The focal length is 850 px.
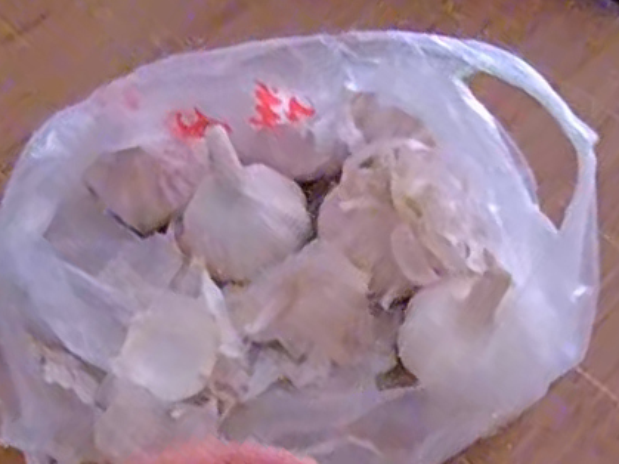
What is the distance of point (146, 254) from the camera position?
37.4cm

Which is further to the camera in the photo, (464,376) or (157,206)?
(157,206)

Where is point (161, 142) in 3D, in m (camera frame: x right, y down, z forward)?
(-0.063, -0.038, 0.363)

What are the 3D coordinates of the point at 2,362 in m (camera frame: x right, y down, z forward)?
(-0.124, 0.053, 0.342)

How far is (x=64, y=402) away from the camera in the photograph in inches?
13.08

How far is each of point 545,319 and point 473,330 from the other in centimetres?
2.6

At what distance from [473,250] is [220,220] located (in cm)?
10.3

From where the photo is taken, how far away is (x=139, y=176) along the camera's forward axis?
14.57 inches

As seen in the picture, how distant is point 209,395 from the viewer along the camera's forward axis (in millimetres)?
322

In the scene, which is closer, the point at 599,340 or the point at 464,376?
the point at 464,376

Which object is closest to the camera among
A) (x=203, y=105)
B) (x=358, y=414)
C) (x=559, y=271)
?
(x=559, y=271)

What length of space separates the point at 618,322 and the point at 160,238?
0.645 feet

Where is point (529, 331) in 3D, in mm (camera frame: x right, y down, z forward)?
(76, 34, 296)

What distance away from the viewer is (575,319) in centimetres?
29.3

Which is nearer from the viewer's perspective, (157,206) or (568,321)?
(568,321)

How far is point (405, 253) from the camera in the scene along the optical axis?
1.099ft

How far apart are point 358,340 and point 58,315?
11.9cm

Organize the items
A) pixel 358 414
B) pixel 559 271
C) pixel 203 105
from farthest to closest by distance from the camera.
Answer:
pixel 203 105 > pixel 358 414 > pixel 559 271

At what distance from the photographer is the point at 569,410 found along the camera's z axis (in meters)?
0.335

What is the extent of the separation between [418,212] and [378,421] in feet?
0.266

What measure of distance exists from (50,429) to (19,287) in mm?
58

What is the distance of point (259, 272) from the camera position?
0.356 meters

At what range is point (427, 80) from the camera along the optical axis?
0.998 ft
